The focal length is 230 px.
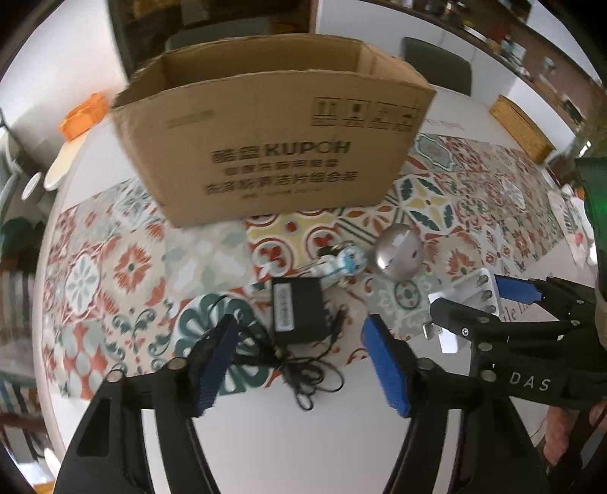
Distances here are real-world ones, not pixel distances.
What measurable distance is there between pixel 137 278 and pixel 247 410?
0.562ft

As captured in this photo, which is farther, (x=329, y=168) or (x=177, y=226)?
(x=177, y=226)

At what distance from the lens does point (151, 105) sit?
3.75 inches

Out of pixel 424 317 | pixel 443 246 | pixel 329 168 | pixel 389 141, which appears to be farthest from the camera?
pixel 443 246

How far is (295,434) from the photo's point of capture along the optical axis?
156mm

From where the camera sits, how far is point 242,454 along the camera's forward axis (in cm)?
14.4

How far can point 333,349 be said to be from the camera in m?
0.19

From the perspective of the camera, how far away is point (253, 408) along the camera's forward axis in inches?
6.46

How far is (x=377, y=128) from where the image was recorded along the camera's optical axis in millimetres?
148

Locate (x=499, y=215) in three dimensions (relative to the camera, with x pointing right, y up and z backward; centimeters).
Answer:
(32.8, 7.1, -27.7)

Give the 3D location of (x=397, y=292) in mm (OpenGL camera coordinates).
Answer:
(94, -33, -214)

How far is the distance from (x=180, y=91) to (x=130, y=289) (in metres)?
0.20

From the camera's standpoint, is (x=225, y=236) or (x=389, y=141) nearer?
(x=389, y=141)

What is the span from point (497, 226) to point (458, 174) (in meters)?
0.11

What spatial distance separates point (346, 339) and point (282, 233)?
0.391ft

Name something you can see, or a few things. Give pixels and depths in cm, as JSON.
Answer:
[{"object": "white table", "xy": [288, 437], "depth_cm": 15.5}, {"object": "patterned runner", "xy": [110, 262], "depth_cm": 20.6}, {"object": "small blue-and-white figurine", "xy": [342, 264], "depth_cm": 19.8}, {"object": "silver oval case", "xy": [398, 257], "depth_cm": 19.8}, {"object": "open cardboard box", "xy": [273, 152], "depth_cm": 15.8}, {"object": "black power adapter", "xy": [299, 310], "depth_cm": 17.3}]

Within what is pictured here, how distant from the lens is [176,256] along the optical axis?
0.706 ft

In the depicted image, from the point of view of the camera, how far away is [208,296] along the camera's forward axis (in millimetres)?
201
